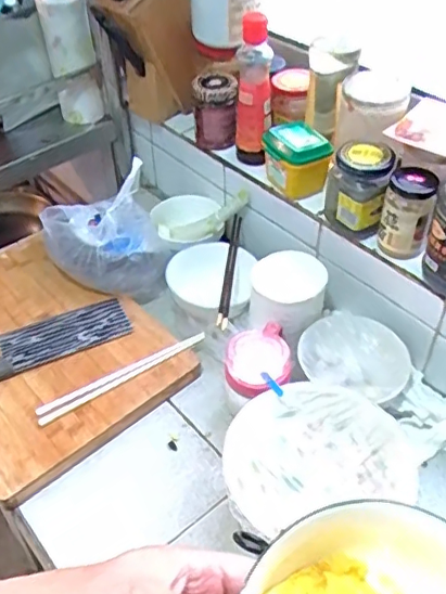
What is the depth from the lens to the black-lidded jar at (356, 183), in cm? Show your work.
Edges: (374, 143), (347, 236)
Physical size across the view ~ 12.0 cm
Apparent size = sqrt((374 - 347)**2 + (236 - 143)**2) = 97 px
Focal length ~ 610 px
Depth = focal length * physical size / apparent size = 610 * 12.0 / 97 = 75.5 cm
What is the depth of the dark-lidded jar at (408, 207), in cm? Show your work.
Edges: (419, 167), (395, 259)
Physical size across the view ~ 11.3 cm
Apparent size = sqrt((419 - 395)**2 + (259 - 167)**2) = 95 px
Depth = focal length * physical size / apparent size = 610 * 11.3 / 95 = 72.6 cm
